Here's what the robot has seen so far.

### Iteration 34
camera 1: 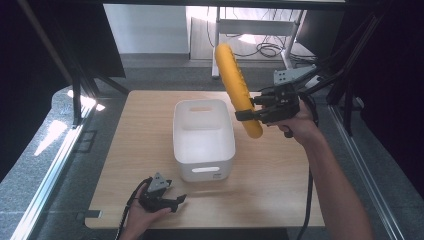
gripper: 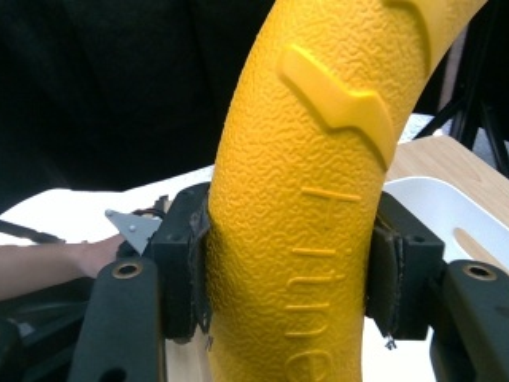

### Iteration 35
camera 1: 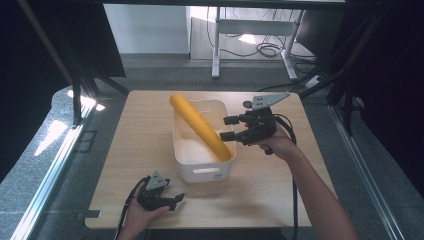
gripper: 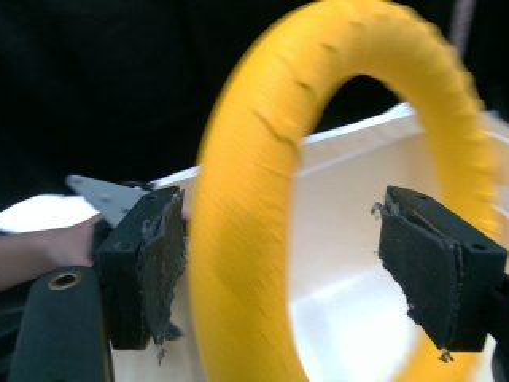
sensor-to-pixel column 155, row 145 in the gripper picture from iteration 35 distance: 135.7 cm.
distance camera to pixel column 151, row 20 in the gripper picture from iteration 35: 107.8 cm.
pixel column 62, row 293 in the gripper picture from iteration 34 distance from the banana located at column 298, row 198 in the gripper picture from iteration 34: 56.6 cm.
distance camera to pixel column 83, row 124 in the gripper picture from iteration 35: 122.7 cm.
